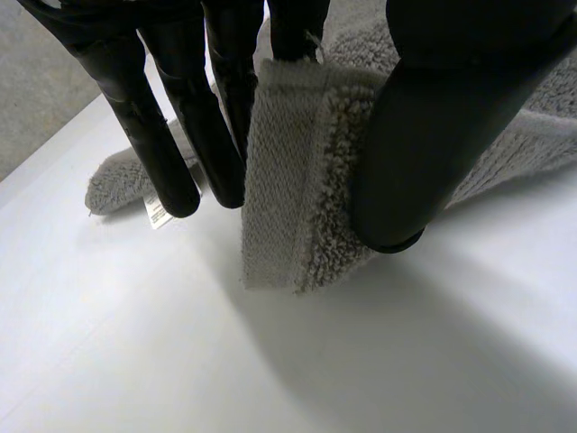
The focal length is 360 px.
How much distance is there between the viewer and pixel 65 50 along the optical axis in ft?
1.912

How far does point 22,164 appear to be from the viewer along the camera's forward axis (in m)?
0.600

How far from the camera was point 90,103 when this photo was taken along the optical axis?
62.9 centimetres

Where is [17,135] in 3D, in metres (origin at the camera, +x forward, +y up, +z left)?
(0.597, 0.143, 0.463)

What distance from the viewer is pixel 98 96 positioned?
62.8cm

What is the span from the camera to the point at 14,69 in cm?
55.9

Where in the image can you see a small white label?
(158, 212)

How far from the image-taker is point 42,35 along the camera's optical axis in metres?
0.560

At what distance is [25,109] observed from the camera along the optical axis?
588 millimetres

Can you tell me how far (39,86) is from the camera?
58.4 cm
